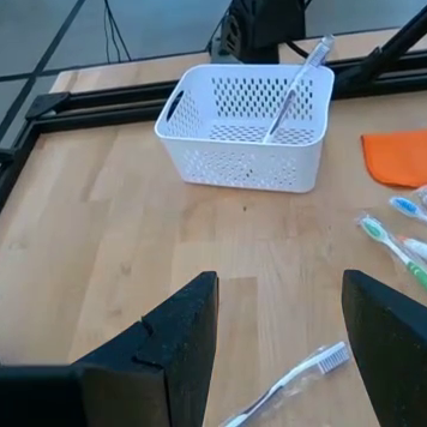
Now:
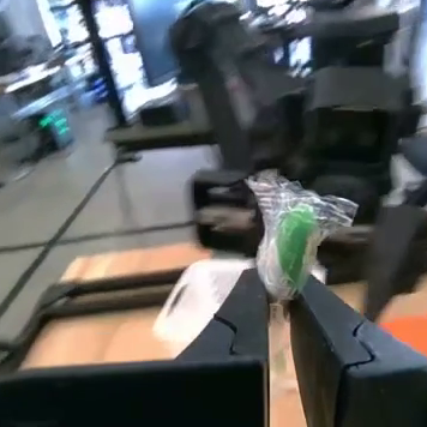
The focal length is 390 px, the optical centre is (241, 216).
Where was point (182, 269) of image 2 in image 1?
[178, 79]
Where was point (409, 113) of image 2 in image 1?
moved
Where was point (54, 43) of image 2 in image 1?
out of view
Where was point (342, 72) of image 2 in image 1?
out of view
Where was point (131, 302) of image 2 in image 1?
[126, 114]
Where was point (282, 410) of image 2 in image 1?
[282, 211]
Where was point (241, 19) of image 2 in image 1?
out of view
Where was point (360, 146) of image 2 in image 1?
moved
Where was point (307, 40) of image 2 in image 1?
out of view
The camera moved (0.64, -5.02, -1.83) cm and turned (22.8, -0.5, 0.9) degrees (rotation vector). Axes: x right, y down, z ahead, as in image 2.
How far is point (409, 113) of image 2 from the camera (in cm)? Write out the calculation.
Same point in image 1: it moved, so can't triangulate
Estimated depth: about 20.8 cm
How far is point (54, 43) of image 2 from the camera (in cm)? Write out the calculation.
Same point in image 1: out of view, so can't triangulate
Estimated depth: about 469.5 cm
